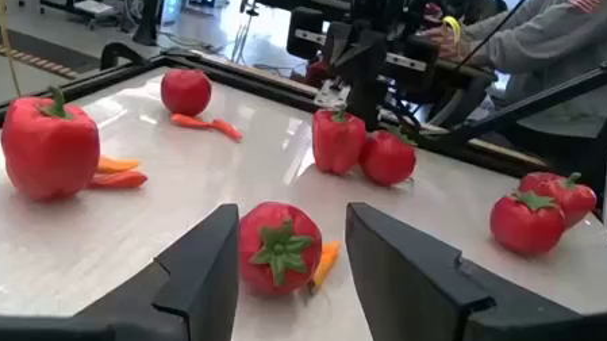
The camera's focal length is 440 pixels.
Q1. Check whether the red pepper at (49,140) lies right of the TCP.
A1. no

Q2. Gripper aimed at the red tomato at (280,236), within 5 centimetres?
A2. no

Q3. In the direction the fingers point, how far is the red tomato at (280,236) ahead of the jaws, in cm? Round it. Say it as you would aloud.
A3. seventeen centimetres

